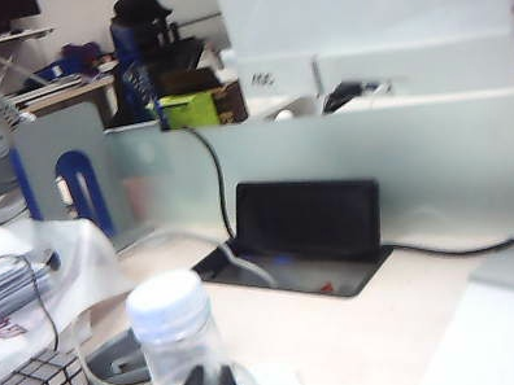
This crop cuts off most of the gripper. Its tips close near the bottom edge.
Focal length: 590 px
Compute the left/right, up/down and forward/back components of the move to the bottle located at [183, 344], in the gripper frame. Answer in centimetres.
3.5 centimetres left, 15.9 centimetres down, 13.7 centimetres forward.
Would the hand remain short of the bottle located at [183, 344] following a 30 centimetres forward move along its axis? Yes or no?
no
